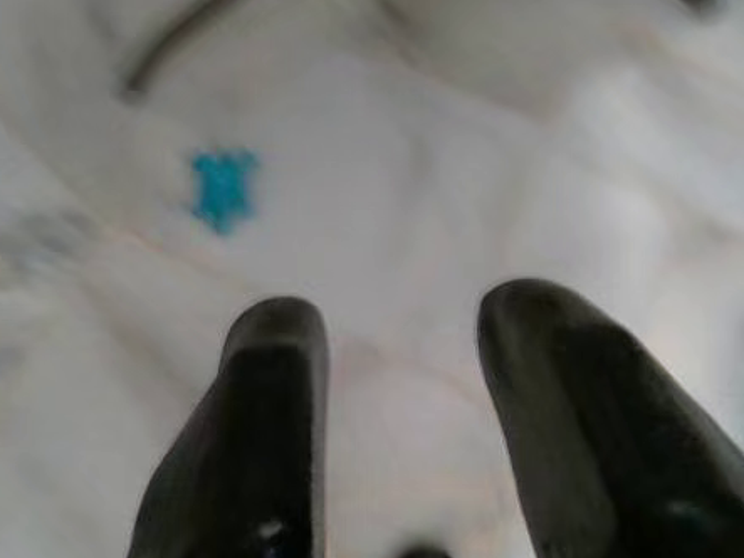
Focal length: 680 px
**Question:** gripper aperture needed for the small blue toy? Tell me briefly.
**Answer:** Something like 5.5 cm.

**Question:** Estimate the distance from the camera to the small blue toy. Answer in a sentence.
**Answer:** I'd say 72.3 cm.

